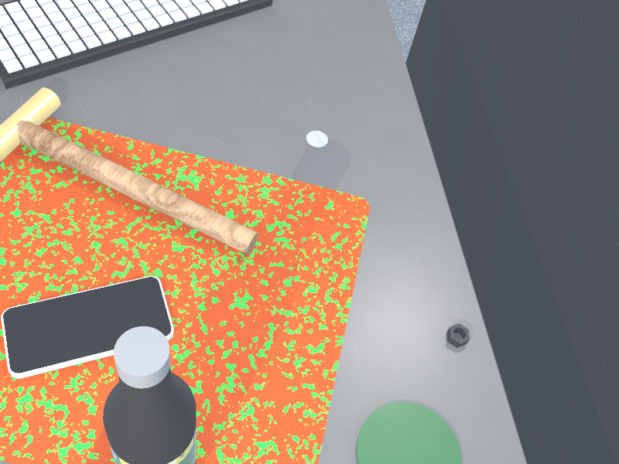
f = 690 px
> What's the camera depth reading for the coin at pixel <316, 139>?
a: 63 inches b: 32 inches
b: 32 inches
> Report the depth value at the phone at pixel <80, 325>.
a: 25 inches b: 46 inches
a: 25 inches
> Distance from the nut at pixel <461, 332> to the hammer at pixel <114, 173>?
a: 8 inches b: 59 inches c: 30 inches d: 15 inches
d: 15 inches
> Is the separation between the nut at pixel <461, 332> and the camera under 11 inches?
a: No b: Yes
a: No
